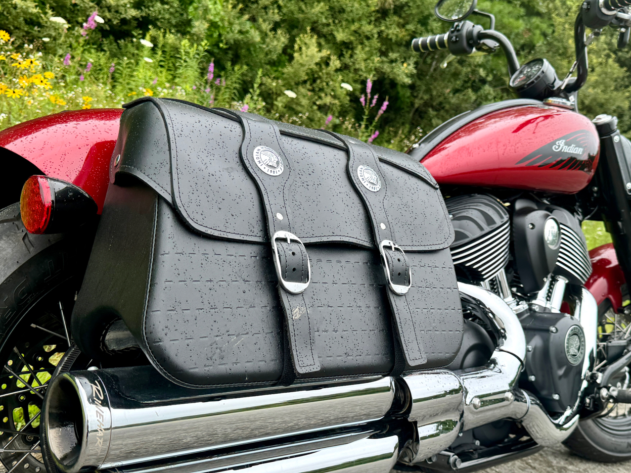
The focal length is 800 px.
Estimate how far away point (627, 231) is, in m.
1.807
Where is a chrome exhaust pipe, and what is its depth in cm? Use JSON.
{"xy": [186, 422], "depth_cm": 102.2}
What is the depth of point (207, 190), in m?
1.055
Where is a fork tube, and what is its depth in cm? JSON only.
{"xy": [628, 237], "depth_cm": 181.1}
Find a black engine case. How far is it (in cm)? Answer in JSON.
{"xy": [553, 358], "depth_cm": 148.6}
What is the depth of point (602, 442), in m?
1.881
